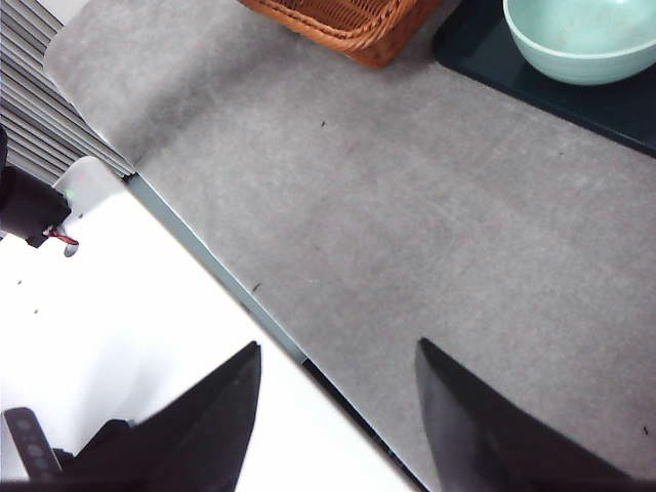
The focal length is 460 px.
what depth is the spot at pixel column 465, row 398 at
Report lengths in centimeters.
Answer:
8.8 centimeters
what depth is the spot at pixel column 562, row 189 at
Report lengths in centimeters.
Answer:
31.5 centimeters
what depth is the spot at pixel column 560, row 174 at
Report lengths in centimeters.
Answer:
31.9 centimeters
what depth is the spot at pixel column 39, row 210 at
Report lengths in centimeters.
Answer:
47.3 centimeters
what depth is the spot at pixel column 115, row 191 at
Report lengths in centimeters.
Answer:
48.5 centimeters
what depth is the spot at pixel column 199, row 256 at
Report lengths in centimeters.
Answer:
41.5 centimeters
